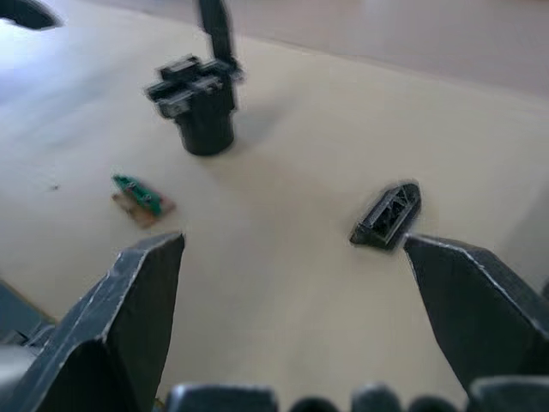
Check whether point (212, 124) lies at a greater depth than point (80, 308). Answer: yep
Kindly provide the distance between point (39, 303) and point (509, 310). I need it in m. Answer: 0.244 m
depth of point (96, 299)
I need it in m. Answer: 0.063 m
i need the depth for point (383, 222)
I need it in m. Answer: 0.210 m
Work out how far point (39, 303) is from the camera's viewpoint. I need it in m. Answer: 0.207 m
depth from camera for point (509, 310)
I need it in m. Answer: 0.062 m
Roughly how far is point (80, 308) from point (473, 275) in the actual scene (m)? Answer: 0.079 m
